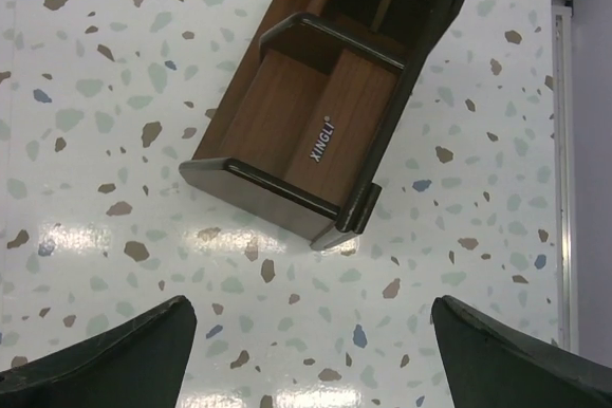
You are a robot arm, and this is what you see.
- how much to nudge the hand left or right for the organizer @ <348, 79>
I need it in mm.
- right: 21 mm
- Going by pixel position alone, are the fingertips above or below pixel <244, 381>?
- above
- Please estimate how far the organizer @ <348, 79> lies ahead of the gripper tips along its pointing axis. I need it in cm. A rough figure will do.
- approximately 16 cm
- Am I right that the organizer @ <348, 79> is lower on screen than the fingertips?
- no
